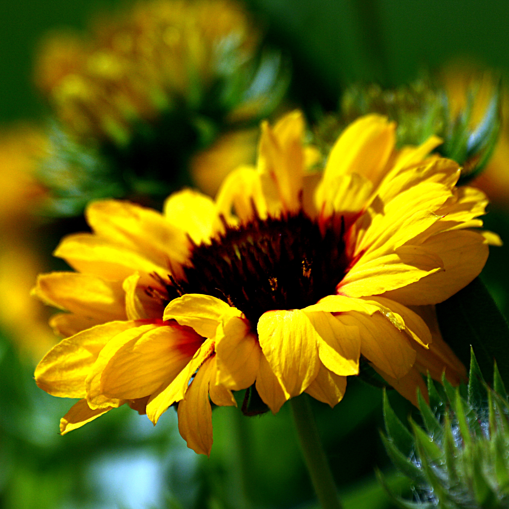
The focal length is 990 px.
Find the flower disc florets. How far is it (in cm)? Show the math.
Pixel: (268, 265)
Opposite edges: (174, 283), (347, 255)
Span in pixels = √((347 - 174)² + (283 - 255)²) = 175 px
Actual span ≈ 3.2 cm
Depth = focal length × actual span / span in pixels = 990 × 3.2 / 175 = 18.1 cm
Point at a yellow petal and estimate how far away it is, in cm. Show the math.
Pixel: (106, 259)
Opposite edges: (57, 247), (169, 273)
Span in pixels = √((169 - 57)² + (273 - 247)²) = 115 px
Actual span ≈ 2.1 cm
Depth = focal length × actual span / span in pixels = 990 × 2.1 / 115 = 18.1 cm
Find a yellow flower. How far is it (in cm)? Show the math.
Pixel: (267, 281)
Opposite edges: (42, 360), (483, 211)
Span in pixels = √((483 - 42)² + (360 - 211)²) = 465 px
Actual span ≈ 7.7 cm
Depth = focal length × actual span / span in pixels = 990 × 7.7 / 465 = 16.4 cm
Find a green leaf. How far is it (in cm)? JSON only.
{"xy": [480, 333], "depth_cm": 15.6}
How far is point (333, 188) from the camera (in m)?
0.176
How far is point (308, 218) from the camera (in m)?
0.185
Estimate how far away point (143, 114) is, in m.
0.239
